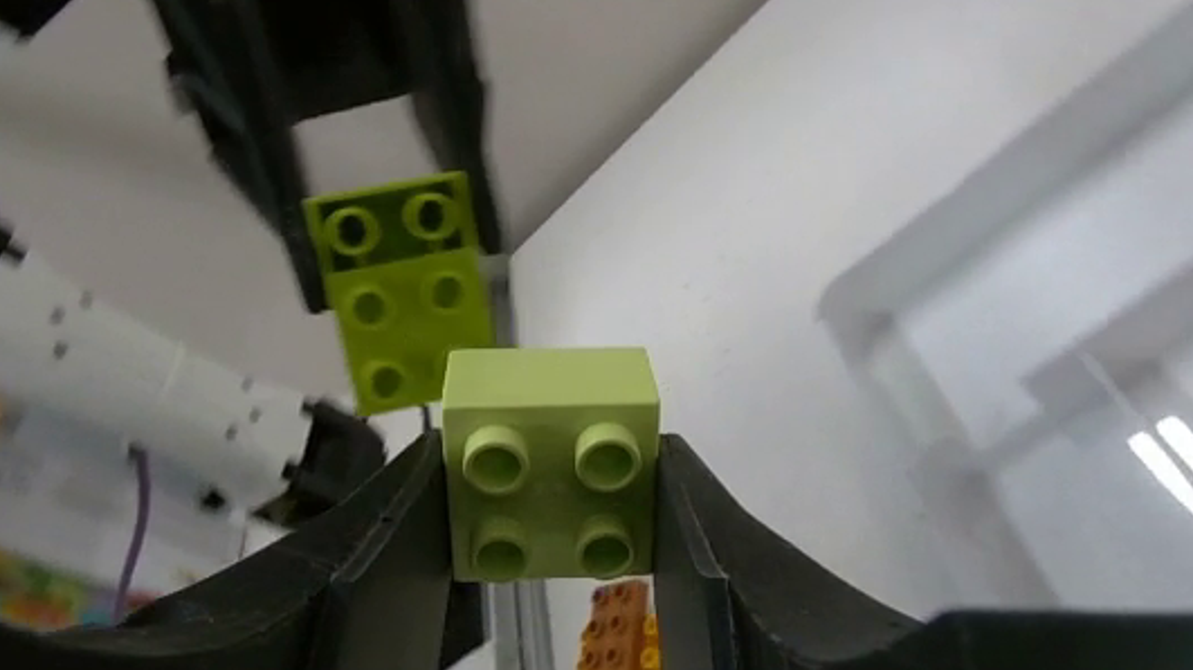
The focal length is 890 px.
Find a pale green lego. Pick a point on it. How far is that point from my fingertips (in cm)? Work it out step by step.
Where the fingertips would meet: pixel (553, 451), depth: about 14.9 cm
Pale green lego: pixel (551, 432), depth: about 12.6 cm
Ahead = object depth - fingertip depth = 12.6 - 14.9 = -2.3 cm
Right of the fingertips: about 0.1 cm
Down from the fingertips: about -0.6 cm
Straight-line distance = sqrt(ahead^2 + right^2 + down^2) = sqrt((-2.3)^2 + 0.1^2 + (-0.6)^2) = 2.4 cm
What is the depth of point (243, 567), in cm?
8.8
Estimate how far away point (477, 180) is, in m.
0.19
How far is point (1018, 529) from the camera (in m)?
0.34
